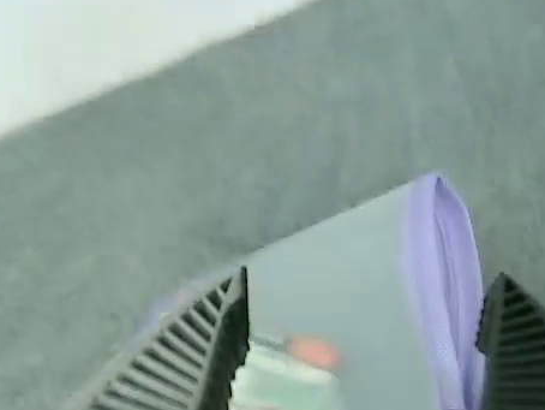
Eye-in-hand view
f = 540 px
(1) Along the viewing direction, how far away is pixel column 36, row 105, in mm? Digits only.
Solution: 472
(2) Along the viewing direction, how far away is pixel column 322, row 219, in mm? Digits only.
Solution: 411
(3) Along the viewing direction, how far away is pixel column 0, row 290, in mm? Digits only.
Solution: 379
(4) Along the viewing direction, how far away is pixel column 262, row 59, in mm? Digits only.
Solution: 527
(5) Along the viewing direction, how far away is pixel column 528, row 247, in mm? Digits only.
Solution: 396
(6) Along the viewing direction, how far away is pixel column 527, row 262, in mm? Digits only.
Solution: 388
